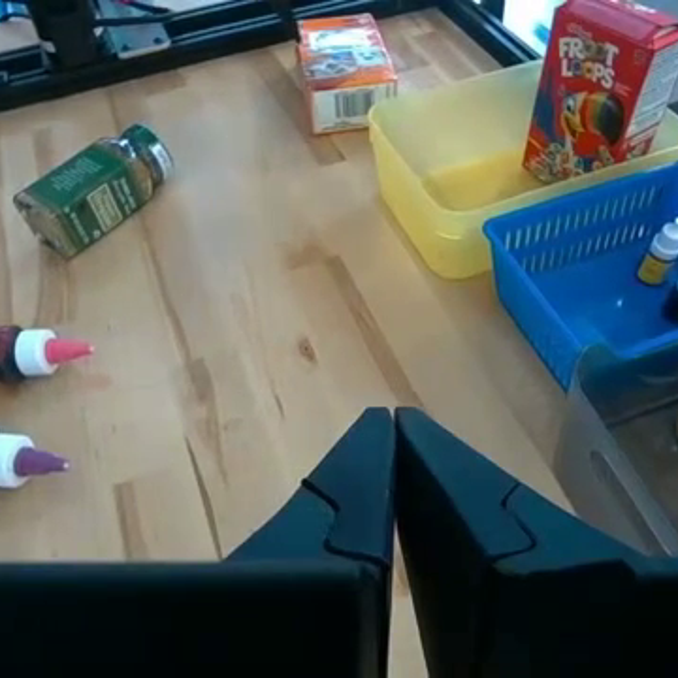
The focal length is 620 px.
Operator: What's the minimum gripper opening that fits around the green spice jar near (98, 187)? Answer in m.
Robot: roughly 0.053 m
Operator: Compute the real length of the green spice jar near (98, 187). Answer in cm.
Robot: roughly 10.9 cm
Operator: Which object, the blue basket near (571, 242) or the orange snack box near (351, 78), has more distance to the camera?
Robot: the orange snack box
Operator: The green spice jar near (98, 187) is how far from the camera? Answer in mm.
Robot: roughly 428 mm
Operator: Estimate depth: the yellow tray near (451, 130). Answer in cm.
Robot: roughly 45.2 cm
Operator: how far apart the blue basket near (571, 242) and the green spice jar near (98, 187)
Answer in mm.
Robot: roughly 322 mm
